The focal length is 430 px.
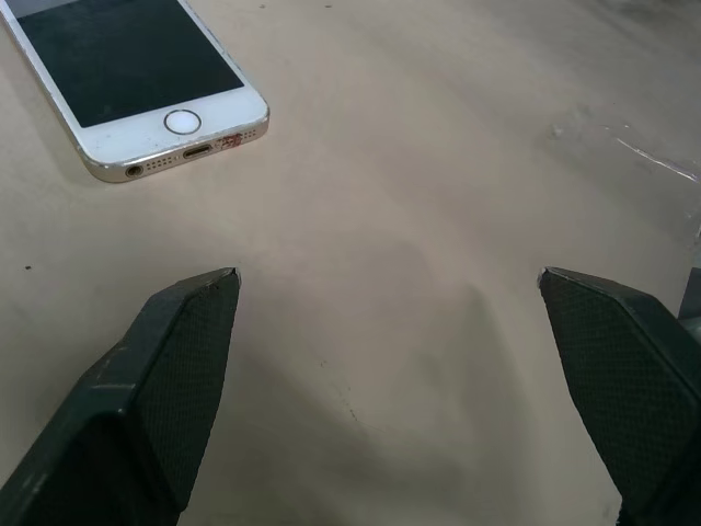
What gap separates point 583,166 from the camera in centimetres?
16.2

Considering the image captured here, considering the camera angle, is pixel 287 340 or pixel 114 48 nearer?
pixel 287 340

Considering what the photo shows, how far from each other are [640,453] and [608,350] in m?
0.016

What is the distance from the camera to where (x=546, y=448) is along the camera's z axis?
3.92 inches

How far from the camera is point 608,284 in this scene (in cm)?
8.2

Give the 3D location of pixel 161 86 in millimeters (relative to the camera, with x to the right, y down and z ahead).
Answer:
(-56, -53, 127)

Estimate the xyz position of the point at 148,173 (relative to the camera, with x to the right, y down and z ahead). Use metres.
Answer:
(-0.054, -0.024, 0.114)

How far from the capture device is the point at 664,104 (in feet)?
0.661

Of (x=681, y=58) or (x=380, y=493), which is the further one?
(x=681, y=58)

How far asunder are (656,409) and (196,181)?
111 millimetres

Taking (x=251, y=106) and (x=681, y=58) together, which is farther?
(x=681, y=58)

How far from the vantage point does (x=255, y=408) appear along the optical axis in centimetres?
8.8

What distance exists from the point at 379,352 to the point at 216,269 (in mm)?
44

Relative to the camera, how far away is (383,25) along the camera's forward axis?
17.8 centimetres

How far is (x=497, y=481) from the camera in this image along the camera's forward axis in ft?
0.310

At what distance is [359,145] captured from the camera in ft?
0.453

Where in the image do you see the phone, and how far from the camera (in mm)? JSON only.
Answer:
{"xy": [131, 82], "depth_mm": 126}

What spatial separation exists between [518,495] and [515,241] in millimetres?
71
